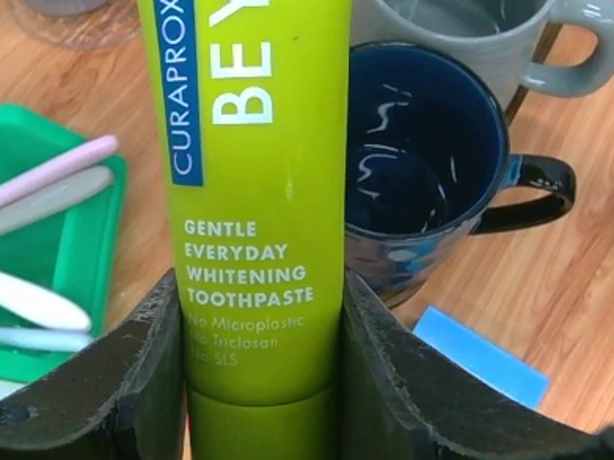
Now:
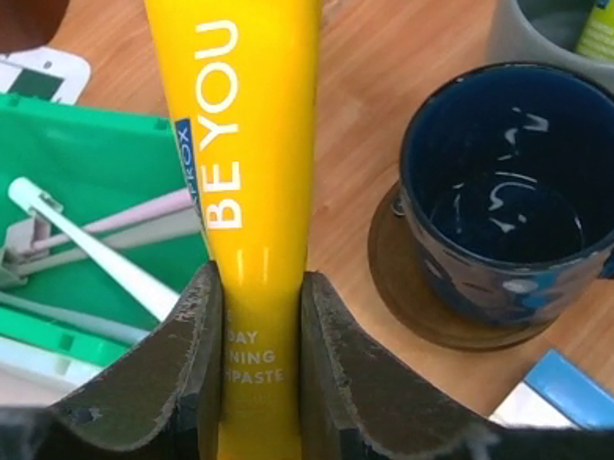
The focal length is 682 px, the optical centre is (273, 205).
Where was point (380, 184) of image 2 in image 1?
hidden
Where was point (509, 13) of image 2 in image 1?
out of view
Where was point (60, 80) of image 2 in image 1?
out of view
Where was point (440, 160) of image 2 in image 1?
hidden
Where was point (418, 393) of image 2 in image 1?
on the gripper
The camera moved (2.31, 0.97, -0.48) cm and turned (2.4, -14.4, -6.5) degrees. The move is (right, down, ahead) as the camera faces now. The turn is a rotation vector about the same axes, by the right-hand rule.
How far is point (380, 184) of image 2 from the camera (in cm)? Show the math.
Same point in image 1: hidden, so can't triangulate
Depth ≈ 38.3 cm
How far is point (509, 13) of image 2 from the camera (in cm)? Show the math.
Same point in image 1: out of view, so can't triangulate
Depth ≈ 28.4 cm
